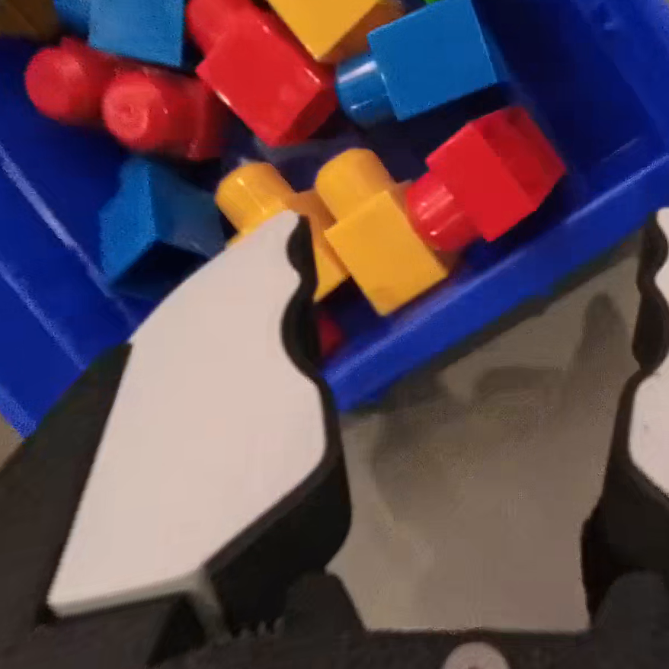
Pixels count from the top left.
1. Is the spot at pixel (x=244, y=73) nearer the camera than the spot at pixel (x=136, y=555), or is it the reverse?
spot at pixel (x=136, y=555)
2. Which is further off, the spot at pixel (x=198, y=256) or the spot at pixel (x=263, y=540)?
spot at pixel (x=198, y=256)
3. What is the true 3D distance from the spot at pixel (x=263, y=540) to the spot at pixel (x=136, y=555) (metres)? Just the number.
0.012
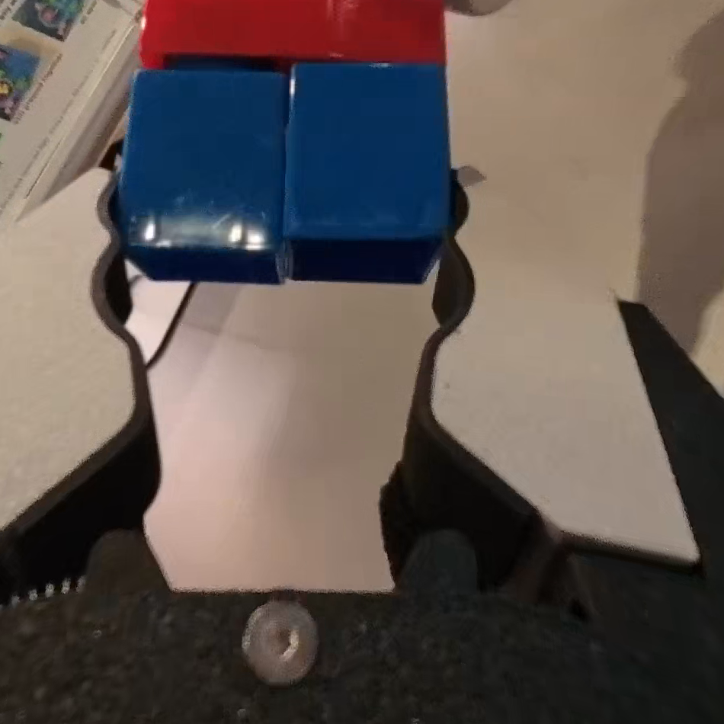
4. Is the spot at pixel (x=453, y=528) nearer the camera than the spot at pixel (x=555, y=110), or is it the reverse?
spot at pixel (x=453, y=528)
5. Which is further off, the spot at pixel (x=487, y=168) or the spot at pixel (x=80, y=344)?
spot at pixel (x=487, y=168)
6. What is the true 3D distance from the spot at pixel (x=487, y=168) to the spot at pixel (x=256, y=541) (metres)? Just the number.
0.211
